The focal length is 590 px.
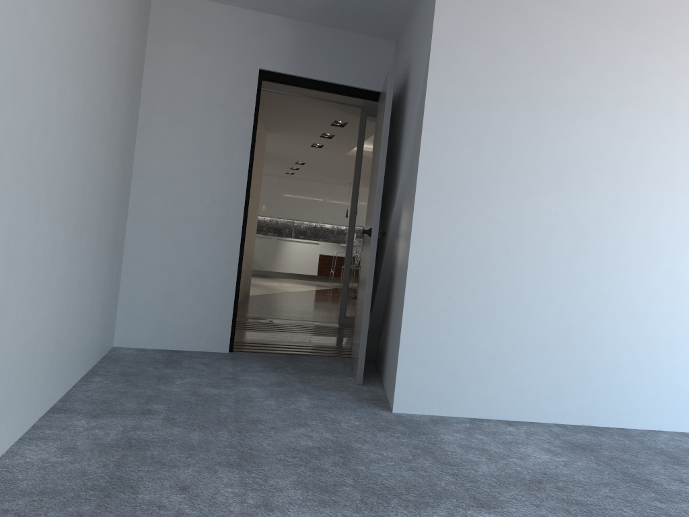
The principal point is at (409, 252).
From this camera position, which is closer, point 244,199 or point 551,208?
point 551,208

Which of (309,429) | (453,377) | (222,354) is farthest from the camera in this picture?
(222,354)

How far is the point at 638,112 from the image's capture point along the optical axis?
3340mm

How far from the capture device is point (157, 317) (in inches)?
164

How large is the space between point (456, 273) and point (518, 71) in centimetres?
116

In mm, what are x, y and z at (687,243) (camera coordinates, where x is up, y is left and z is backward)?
(53, -1593, -3388)

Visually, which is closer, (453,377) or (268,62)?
(453,377)

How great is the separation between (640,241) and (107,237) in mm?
3087

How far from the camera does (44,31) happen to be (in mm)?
2013

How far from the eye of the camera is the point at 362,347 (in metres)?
3.71

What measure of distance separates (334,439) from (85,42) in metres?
2.02

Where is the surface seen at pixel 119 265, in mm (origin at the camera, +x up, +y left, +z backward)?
(-87, 1952, -3980)

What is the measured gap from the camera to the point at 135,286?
4.12 meters

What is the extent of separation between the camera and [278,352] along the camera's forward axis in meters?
4.55

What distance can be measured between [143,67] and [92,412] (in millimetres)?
2510

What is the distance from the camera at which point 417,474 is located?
228 cm

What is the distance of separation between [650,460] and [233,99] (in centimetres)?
352

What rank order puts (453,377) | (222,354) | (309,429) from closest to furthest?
(309,429) < (453,377) < (222,354)

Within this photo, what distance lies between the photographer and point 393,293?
3.76 meters

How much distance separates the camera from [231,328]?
4344mm

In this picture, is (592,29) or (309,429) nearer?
(309,429)

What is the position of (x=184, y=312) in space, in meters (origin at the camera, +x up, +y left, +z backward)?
(-0.43, 1.60, -4.22)

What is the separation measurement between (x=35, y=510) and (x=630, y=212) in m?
3.00
